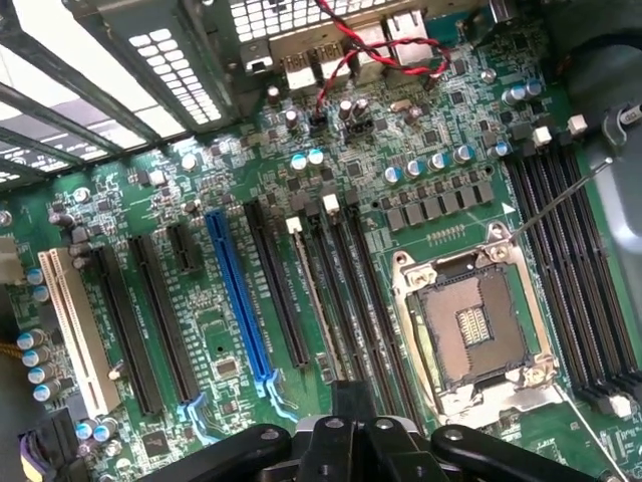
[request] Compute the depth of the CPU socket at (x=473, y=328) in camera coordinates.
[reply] 21.8 cm.
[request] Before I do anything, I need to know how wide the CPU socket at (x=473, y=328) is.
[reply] 7.7 cm.
